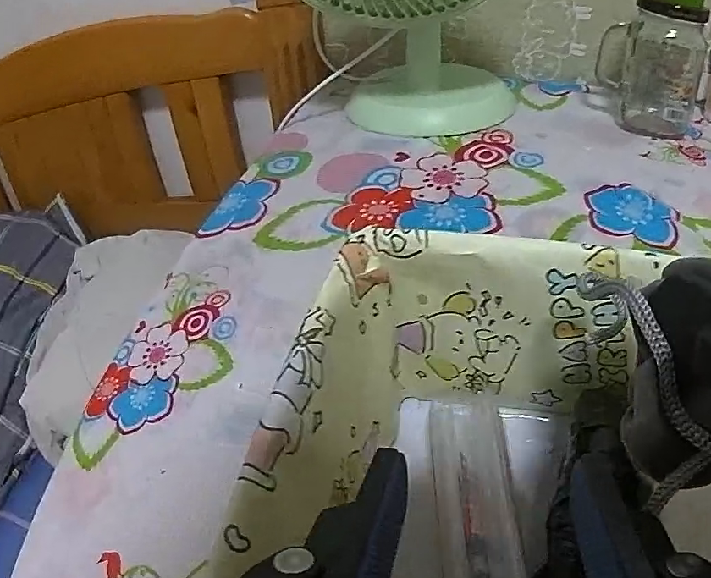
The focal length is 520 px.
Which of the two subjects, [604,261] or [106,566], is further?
[106,566]

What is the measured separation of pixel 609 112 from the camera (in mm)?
483

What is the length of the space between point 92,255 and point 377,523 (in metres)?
0.61

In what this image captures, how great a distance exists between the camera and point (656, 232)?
322mm

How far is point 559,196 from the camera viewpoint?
36.5 centimetres

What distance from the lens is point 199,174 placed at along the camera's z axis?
74.6 centimetres

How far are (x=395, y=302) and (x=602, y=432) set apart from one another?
90mm

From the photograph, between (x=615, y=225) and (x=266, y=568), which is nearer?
(x=266, y=568)

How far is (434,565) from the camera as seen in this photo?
0.579 ft

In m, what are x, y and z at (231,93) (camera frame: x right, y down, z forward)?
(-0.180, -0.264, 0.667)

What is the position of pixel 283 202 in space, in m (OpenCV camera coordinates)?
(-0.057, -0.066, 0.400)

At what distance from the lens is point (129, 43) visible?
617 mm

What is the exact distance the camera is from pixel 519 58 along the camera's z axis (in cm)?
55.7

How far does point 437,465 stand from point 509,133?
345 mm

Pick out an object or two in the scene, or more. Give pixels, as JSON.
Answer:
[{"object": "clear plastic bag", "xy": [478, 500]}]

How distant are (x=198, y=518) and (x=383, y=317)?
0.413 feet

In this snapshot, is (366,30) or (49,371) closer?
(49,371)

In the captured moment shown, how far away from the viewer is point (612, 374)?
185 mm
